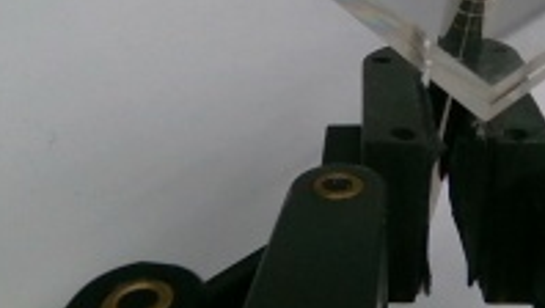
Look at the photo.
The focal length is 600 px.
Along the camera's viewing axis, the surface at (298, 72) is 15.8 cm out.
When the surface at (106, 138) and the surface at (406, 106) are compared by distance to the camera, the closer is the surface at (406, 106).
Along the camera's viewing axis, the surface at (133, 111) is 14.8 cm out.
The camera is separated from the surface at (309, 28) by 16.5 cm.
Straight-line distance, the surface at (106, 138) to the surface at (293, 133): 4.2 cm.
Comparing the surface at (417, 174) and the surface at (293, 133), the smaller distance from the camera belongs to the surface at (417, 174).
